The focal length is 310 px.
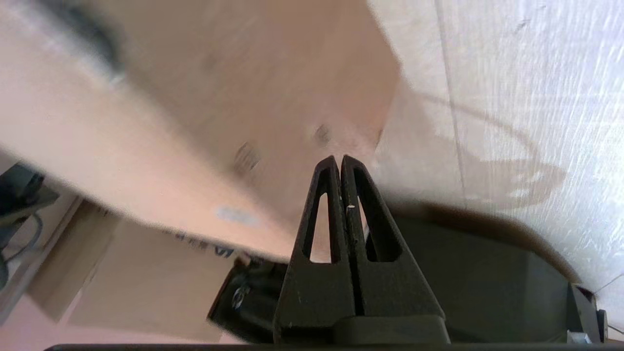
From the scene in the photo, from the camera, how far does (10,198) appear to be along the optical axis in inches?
23.92

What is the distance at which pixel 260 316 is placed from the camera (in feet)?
1.360

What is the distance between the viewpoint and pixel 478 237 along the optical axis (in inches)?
15.87

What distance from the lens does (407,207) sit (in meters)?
0.502

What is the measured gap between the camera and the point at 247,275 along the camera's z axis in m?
0.457

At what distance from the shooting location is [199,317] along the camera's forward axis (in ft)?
3.337

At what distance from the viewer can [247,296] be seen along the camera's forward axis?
0.434 m

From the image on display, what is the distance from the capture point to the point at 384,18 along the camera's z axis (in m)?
0.231

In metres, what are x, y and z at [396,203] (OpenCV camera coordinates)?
(0.132, 0.043, 0.506)

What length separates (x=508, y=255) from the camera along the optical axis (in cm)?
38.6
